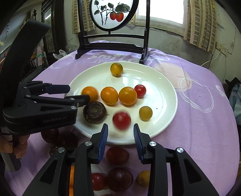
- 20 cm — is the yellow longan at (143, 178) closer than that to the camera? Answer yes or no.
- yes
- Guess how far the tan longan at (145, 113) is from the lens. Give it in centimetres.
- 15.9 cm
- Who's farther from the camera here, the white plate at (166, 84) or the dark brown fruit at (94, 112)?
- the white plate
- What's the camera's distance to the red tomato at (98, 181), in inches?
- 3.5 in
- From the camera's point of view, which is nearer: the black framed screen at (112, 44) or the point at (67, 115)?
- the point at (67, 115)
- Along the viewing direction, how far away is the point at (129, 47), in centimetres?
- 35.5 cm
